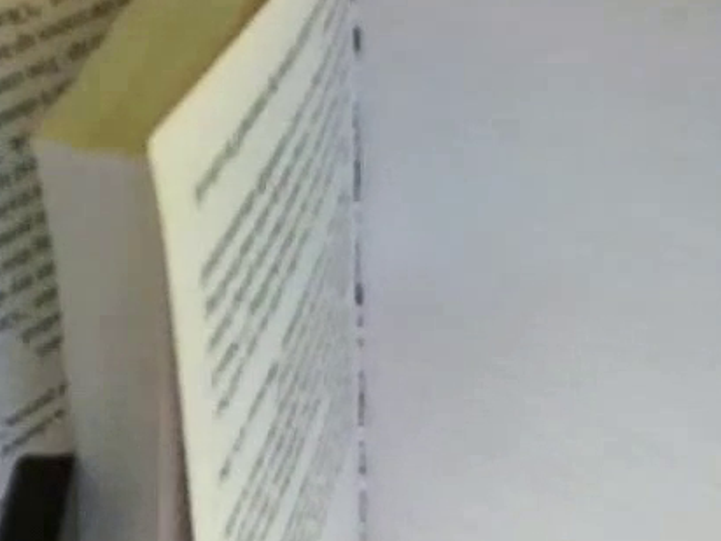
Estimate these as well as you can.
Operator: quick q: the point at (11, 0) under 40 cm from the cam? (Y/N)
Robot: Y
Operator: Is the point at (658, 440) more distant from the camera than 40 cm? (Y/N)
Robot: N
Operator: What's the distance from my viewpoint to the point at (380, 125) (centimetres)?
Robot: 22
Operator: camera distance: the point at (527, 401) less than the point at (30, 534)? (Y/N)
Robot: N
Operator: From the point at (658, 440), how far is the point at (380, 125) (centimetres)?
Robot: 7
